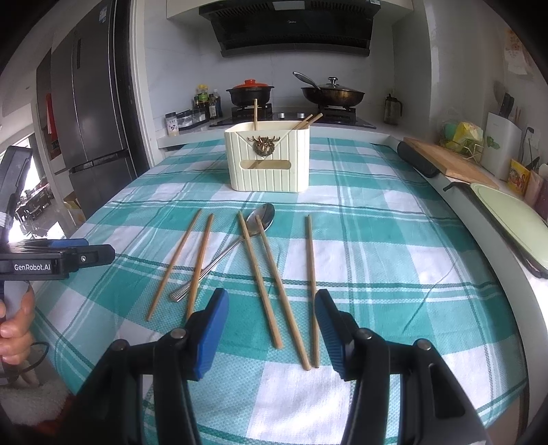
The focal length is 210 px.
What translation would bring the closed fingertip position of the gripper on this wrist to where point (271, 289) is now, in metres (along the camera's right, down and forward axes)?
(0.000, 0.022, 0.102)

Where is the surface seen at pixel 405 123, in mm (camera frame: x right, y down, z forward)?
(746, -625, 861)

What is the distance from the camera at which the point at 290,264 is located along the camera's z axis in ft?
0.852

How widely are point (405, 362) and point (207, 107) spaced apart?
4.655 feet

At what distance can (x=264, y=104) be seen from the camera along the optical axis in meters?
0.937

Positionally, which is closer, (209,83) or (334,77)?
(334,77)

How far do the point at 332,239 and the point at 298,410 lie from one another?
8.91 inches

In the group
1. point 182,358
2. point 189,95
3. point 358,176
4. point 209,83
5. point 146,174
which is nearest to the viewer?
point 182,358

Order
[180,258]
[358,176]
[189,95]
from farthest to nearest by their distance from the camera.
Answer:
[189,95] > [358,176] > [180,258]

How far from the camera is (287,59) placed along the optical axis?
948 millimetres

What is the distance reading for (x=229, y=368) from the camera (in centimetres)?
15.9

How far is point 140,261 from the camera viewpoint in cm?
27.4

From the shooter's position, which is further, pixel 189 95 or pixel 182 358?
pixel 189 95

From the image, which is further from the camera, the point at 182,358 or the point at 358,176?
the point at 358,176

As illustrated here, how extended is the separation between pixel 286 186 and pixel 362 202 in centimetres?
15.1

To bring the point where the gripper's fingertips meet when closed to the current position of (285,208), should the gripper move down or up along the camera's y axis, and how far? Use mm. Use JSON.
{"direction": "up", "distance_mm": 86}

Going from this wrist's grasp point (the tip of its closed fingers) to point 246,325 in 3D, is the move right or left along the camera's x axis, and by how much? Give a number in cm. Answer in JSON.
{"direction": "left", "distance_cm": 2.6}

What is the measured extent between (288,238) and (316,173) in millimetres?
254

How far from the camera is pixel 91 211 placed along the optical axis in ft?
3.872

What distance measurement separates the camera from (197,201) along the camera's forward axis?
405 millimetres

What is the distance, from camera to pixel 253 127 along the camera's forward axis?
443 mm

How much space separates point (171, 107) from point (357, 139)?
0.932 metres

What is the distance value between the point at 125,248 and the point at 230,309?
231 millimetres

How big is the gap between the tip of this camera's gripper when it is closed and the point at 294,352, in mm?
83

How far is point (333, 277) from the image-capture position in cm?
23.9

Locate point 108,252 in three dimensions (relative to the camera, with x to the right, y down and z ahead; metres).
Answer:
(-0.148, 0.015, 0.149)

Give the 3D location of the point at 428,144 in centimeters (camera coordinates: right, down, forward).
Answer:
(53.5, -31.3, 51.3)
